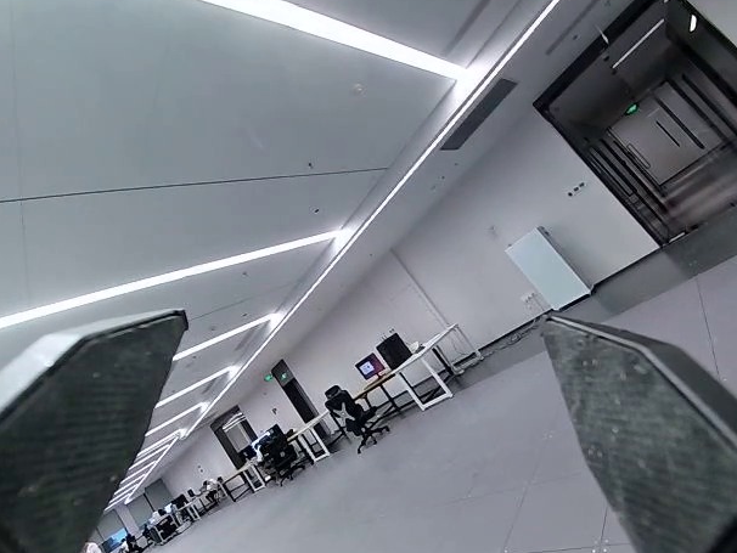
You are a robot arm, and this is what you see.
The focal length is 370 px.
| the spot at pixel (28, 162) z-depth | 1.6 m |
| dist the spot at pixel (28, 162) to the spot at pixel (38, 543) | 2.2 m |
| straight-line distance the spot at pixel (122, 427) to the spot at pixel (136, 131) | 2.2 m |
